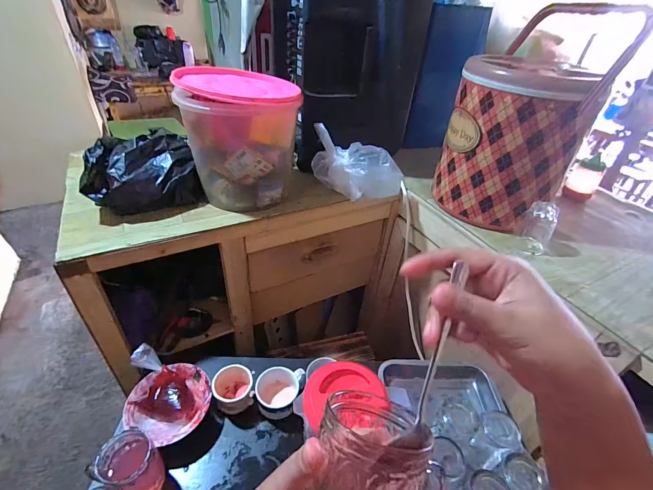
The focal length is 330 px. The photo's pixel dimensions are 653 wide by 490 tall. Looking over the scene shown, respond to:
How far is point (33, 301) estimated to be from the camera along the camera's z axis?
191.9cm

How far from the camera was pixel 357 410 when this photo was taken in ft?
0.849

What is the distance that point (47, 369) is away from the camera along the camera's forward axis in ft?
5.078

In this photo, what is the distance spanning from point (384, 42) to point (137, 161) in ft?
2.014

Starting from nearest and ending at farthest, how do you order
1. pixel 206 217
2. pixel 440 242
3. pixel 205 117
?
1. pixel 205 117
2. pixel 206 217
3. pixel 440 242

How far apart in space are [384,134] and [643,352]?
68.5cm

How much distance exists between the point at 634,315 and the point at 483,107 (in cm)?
45.9

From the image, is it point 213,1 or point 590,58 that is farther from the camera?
point 213,1

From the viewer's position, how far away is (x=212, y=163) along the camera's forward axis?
67.8cm

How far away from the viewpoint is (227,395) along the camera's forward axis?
2.290ft

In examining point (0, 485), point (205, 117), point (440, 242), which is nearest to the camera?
point (205, 117)

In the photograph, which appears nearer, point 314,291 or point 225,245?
point 225,245

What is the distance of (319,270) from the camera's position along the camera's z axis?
40.87 inches

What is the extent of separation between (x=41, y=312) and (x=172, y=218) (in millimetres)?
1703

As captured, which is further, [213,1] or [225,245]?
[213,1]

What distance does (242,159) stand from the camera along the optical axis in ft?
2.164

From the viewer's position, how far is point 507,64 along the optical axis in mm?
674

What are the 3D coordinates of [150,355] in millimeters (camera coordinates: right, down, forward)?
(-369, 231, 684)

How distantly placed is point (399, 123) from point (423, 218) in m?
0.267

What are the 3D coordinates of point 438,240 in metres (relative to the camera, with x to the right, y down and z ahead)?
(0.290, -0.012, 0.843)

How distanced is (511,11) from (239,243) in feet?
2.852

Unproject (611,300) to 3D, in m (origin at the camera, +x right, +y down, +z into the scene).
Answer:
(0.518, 0.101, 0.594)

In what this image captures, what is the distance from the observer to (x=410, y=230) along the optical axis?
90.3 cm
